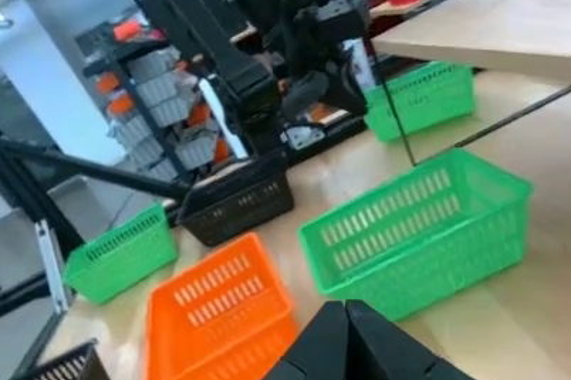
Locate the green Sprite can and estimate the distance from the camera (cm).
No green Sprite can visible
Tell me whether the jaws would still fall short of the orange basket at 219,322 once pushed 12 centimeters along their axis. (Y/N)
Y
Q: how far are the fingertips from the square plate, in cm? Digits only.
No square plate visible
